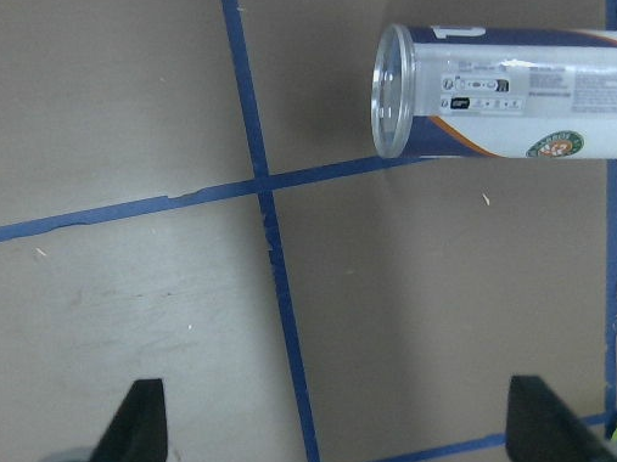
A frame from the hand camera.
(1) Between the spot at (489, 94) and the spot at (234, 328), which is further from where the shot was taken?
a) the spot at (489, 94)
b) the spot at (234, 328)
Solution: b
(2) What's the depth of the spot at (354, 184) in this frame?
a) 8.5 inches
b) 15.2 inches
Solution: b
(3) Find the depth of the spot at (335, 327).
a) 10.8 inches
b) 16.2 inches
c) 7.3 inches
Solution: b
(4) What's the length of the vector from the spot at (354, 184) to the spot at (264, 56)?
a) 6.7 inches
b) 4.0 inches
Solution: b
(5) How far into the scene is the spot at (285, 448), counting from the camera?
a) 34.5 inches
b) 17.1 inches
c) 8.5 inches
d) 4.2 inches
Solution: b
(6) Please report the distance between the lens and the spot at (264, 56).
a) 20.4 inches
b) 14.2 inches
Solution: b
